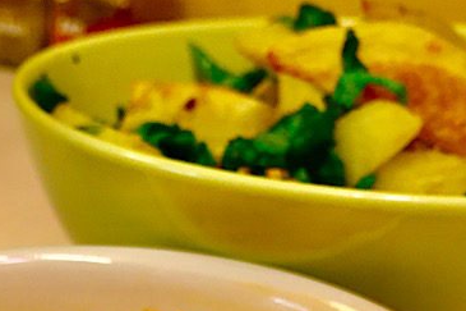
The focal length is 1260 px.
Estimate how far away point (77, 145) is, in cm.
39.8
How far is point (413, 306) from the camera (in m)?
0.386
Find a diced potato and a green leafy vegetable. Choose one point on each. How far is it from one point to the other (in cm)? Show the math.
Diced potato: at (198, 111), depth ≈ 43.1 cm
Green leafy vegetable: at (291, 147), depth ≈ 40.9 cm
Offset in the image plane ≈ 3.3 cm
Depth offset = 43.1 - 40.9 = 2.2 cm
Total distance = √(offset in the image plane² + depth offset²) = √(3.3² + 2.2²) = 4.0 cm
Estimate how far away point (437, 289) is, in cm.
38.0
